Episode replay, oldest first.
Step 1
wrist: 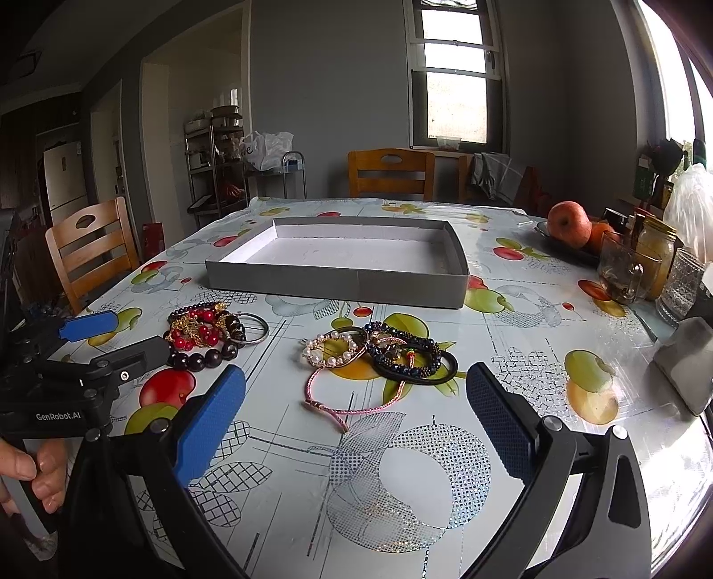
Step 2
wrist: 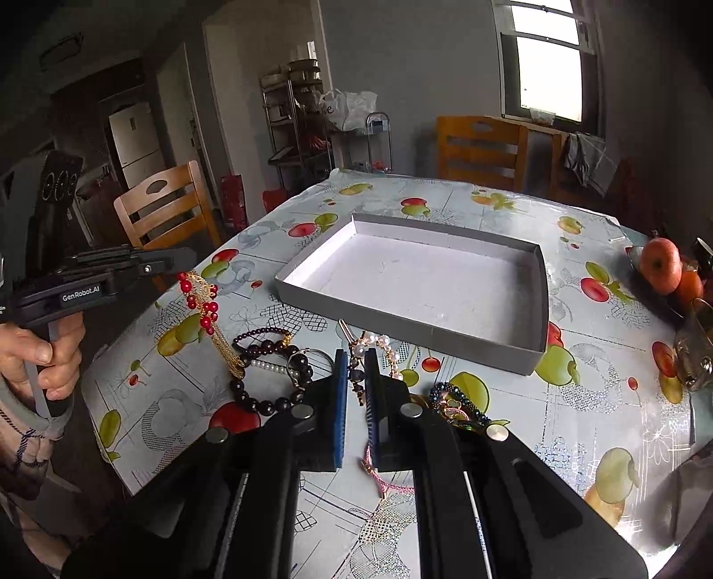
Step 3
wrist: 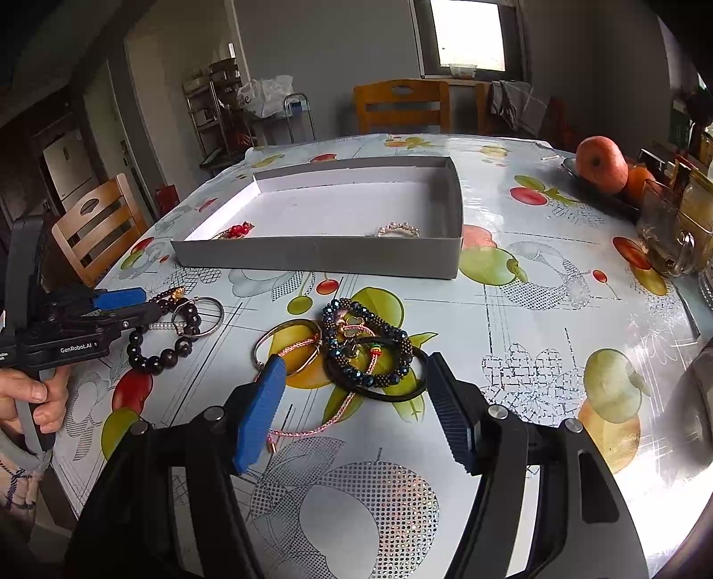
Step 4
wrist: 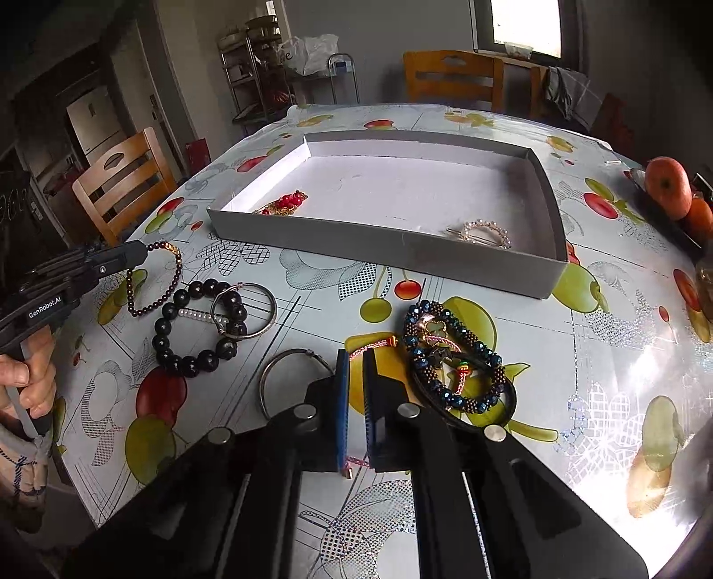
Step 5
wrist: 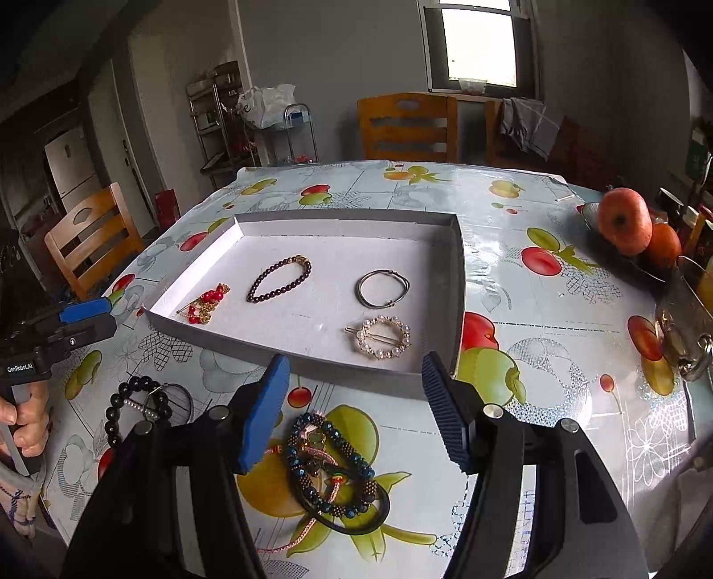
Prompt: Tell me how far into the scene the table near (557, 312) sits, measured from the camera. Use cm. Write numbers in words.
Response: twenty centimetres

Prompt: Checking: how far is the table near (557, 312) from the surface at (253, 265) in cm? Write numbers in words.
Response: thirty-three centimetres

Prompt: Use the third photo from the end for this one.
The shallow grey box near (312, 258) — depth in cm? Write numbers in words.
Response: twenty-two centimetres

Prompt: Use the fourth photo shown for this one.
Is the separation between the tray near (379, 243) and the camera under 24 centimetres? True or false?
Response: true

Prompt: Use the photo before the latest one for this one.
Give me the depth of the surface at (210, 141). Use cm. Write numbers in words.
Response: one hundred ninety-two centimetres

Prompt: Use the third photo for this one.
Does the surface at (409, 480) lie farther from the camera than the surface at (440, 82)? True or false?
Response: false

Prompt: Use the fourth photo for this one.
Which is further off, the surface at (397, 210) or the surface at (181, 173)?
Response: the surface at (181, 173)

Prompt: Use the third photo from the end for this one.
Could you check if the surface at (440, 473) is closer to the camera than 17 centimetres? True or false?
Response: true

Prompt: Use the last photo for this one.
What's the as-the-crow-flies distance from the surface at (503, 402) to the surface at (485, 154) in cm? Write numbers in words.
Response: one hundred twenty centimetres

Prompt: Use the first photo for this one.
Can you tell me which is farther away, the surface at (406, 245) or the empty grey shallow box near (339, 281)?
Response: the surface at (406, 245)

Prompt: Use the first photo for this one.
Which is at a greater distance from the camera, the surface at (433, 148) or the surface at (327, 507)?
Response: the surface at (433, 148)

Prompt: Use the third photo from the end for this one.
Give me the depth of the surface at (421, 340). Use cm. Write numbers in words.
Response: sixteen centimetres

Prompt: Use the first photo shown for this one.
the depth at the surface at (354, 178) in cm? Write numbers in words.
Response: one hundred twenty-five centimetres

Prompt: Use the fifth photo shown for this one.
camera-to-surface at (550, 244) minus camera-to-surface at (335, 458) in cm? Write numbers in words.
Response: thirteen centimetres

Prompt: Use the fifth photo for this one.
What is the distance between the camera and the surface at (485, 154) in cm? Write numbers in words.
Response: one hundred one centimetres

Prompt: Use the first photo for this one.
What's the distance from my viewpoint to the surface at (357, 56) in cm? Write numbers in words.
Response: one hundred six centimetres

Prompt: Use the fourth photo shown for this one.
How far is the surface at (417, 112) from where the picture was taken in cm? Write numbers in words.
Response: forty-six centimetres

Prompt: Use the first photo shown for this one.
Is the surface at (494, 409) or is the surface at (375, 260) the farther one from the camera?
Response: the surface at (375, 260)

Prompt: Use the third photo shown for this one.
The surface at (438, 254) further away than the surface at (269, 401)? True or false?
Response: true

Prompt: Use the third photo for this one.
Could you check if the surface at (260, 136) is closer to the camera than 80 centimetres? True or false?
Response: false

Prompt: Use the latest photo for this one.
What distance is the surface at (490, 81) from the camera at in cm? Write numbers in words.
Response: eighty-nine centimetres

